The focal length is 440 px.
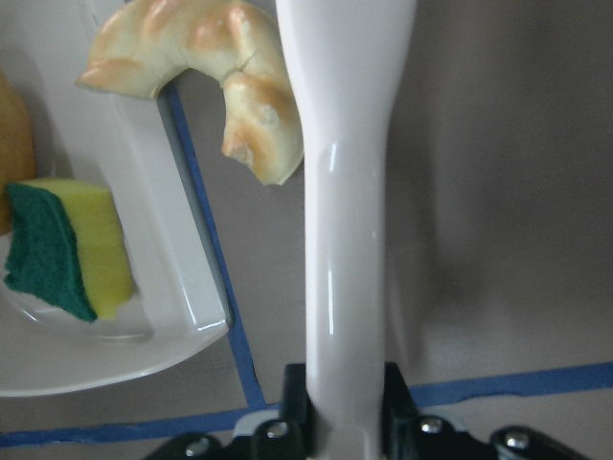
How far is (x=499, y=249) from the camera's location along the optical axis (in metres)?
0.17

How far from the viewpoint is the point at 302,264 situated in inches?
7.69

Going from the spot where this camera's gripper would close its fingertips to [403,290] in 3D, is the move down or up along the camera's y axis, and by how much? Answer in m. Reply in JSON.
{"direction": "up", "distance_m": 0.034}

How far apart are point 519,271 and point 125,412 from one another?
8.34 inches

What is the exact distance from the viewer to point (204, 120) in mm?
203

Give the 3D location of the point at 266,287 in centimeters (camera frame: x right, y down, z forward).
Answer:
(-2.1, 2.7, 20.2)

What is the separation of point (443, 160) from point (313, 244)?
74mm

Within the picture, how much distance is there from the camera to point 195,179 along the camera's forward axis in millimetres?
208

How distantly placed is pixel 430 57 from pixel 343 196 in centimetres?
8.1

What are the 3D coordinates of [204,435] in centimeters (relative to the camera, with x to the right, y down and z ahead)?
(-2.7, 5.2, 10.9)

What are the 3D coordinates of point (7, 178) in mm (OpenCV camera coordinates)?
(-146, -23, 211)

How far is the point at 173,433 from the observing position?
232 mm

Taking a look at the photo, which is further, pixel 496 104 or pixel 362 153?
pixel 496 104

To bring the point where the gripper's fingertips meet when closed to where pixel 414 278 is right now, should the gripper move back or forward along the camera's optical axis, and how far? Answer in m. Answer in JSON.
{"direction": "forward", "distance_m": 0.021}

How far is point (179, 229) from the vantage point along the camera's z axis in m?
0.21

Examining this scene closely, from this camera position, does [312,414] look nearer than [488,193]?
Yes

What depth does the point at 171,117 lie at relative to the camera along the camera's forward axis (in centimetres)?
20.7

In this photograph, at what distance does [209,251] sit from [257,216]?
31mm

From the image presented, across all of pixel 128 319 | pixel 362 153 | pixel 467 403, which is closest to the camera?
pixel 362 153

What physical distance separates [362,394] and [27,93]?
218 mm

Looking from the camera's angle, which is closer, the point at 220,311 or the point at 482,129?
the point at 482,129

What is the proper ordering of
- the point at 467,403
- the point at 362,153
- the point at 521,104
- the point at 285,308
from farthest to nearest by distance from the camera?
1. the point at 285,308
2. the point at 467,403
3. the point at 521,104
4. the point at 362,153

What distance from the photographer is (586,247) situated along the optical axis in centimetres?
15.9

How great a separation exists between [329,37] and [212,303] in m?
0.14

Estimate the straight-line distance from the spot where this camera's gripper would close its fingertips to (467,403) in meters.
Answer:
0.06

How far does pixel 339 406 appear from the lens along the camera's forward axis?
12.3 centimetres

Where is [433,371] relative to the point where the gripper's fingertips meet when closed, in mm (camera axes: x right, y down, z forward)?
(39, -1, 22)
